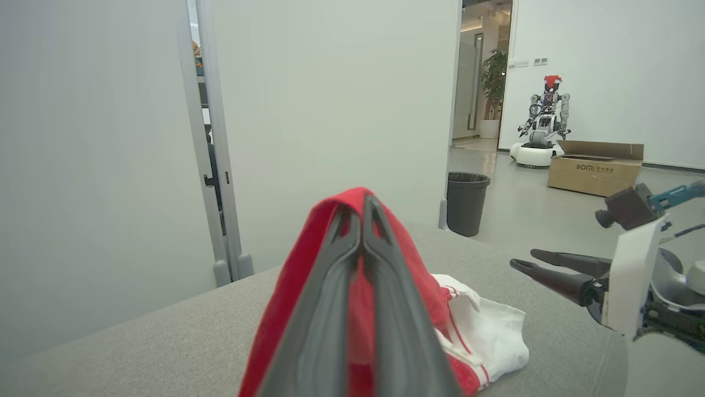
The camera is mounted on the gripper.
Is the distance from the camera to the dark bin at (466, 203) smaller than the distance from the camera to the cardboard box at (594, 167)?
Yes.
Less than 200 millimeters from the camera: is that where the surface at (197, 351) is?
No.
the surface at (283, 153) vs the surface at (189, 20), which is further away
Use a full sentence.
Between the surface at (283, 153) and the surface at (189, 20), the more distant from the lens is the surface at (283, 153).
Distance from camera to the surface at (248, 317): does it exceed 800 millimeters?
No.
